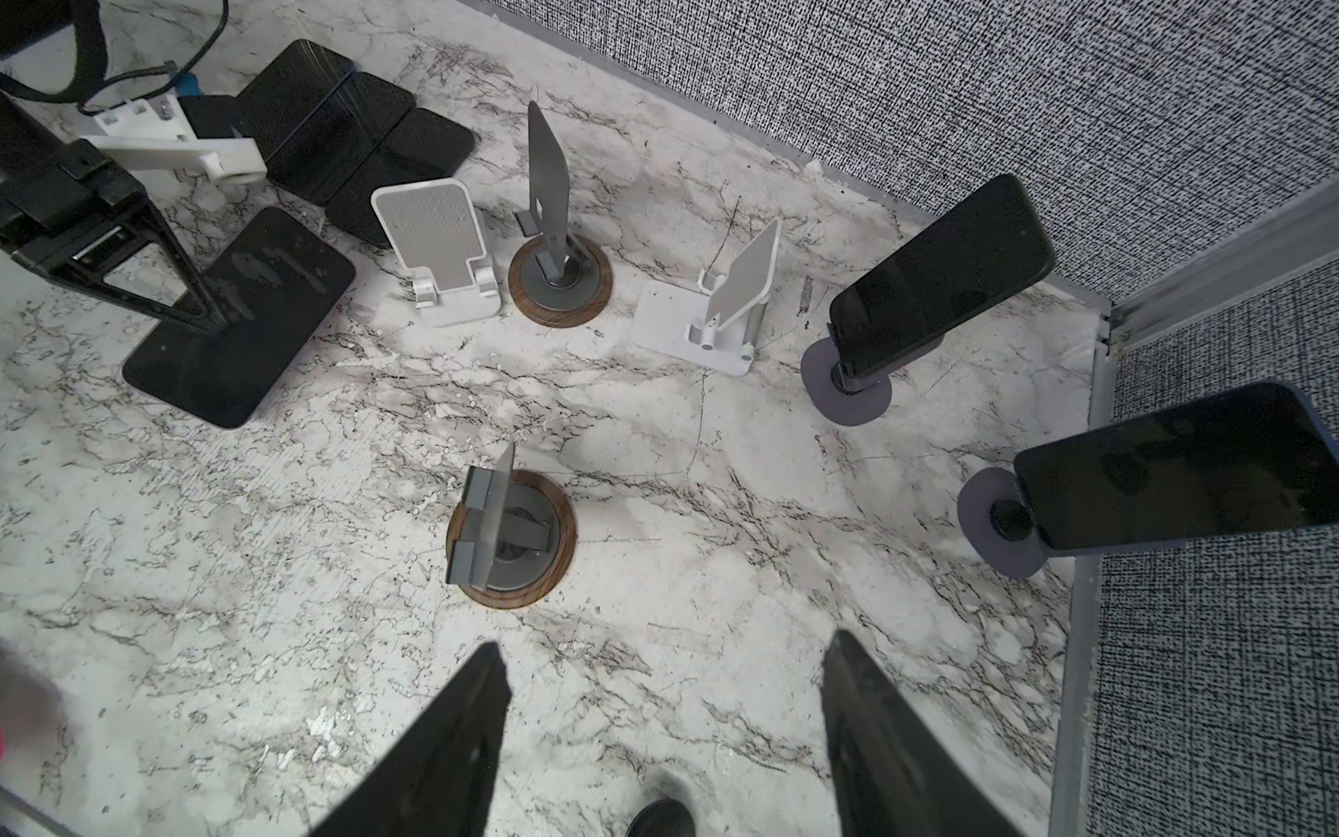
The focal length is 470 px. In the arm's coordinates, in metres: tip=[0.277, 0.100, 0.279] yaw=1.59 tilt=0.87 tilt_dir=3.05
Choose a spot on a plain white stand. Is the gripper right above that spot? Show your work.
Plain white stand: pixel (717, 311)
Going straight down, the gripper lands at: (598, 625)
Error right in the picture ≈ 0.086 m
Error up in the picture ≈ 0.216 m
Picture right, in the arm's axes = (cos(yaw), sin(yaw)) = (cos(1.59), sin(1.59)) = (-0.019, 1.000)
Picture up, in the arm's axes = (-sin(yaw), cos(yaw)) = (-1.000, -0.019)
Move = error right × picture right + error up × picture up = 0.086 × (-0.019, 1.000) + 0.216 × (-1.000, -0.019) = (-0.218, 0.082) m
Goal = tip + move = (0.277, 0.100) + (-0.218, 0.082) = (0.059, 0.182) m
Length of the move = √((-0.218)² + 0.082²) = 0.233 m
Lined up (within 0.02 m)? 0.233 ≥ 0.02, so no
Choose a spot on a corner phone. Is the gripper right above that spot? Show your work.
Corner phone: pixel (1174, 471)
Going straight down, the gripper lands at: (598, 625)
Error right in the picture ≈ 0.335 m
Error up in the picture ≈ 0.078 m
Picture right, in the arm's axes = (cos(yaw), sin(yaw)) = (cos(1.59), sin(1.59)) = (-0.019, 1.000)
Picture up, in the arm's axes = (-sin(yaw), cos(yaw)) = (-1.000, -0.019)
Move = error right × picture right + error up × picture up = 0.335 × (-0.019, 1.000) + 0.078 × (-1.000, -0.019) = (-0.084, 0.334) m
Goal = tip + move = (0.277, 0.100) + (-0.084, 0.334) = (0.193, 0.434) m
Length of the move = √((-0.084)² + 0.334²) = 0.344 m
Lined up (within 0.02 m)? 0.344 ≥ 0.02, so no
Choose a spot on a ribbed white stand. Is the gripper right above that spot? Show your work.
Ribbed white stand: pixel (438, 246)
Going straight down, the gripper lands at: (598, 625)
Error right in the picture ≈ -0.134 m
Error up in the picture ≈ 0.258 m
Picture right, in the arm's axes = (cos(yaw), sin(yaw)) = (cos(1.59), sin(1.59)) = (-0.019, 1.000)
Picture up, in the arm's axes = (-sin(yaw), cos(yaw)) = (-1.000, -0.019)
Move = error right × picture right + error up × picture up = -0.134 × (-0.019, 1.000) + 0.258 × (-1.000, -0.019) = (-0.255, -0.139) m
Goal = tip + move = (0.277, 0.100) + (-0.255, -0.139) = (0.022, -0.039) m
Length of the move = √((-0.255)² + (-0.139)²) = 0.290 m
Lined up (within 0.02 m)? 0.290 ≥ 0.02, so no
